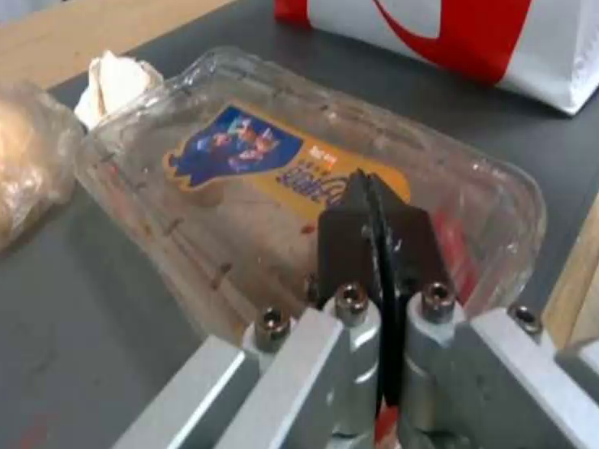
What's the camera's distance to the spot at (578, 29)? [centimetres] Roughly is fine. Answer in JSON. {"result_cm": 20}
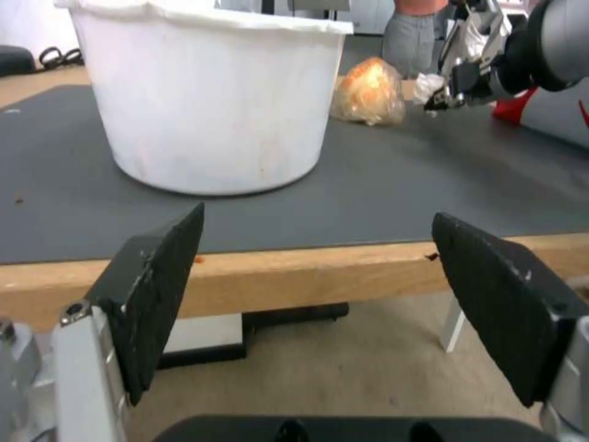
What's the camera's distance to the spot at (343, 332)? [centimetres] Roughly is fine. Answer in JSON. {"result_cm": 122}
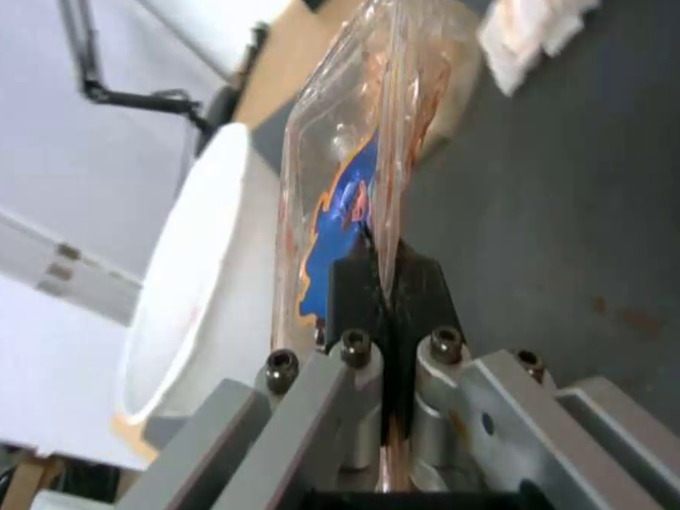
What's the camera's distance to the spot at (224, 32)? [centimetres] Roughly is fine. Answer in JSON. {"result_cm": 88}
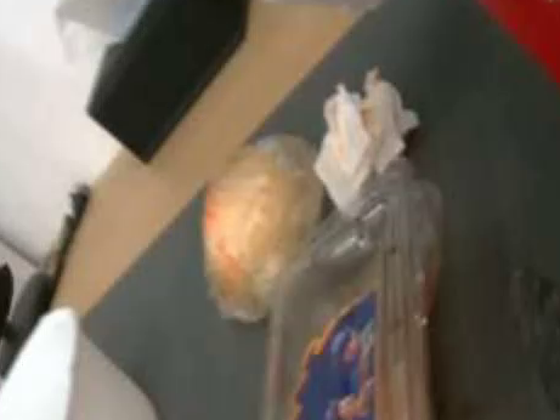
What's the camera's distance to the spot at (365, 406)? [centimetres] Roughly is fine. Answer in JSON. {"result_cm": 26}
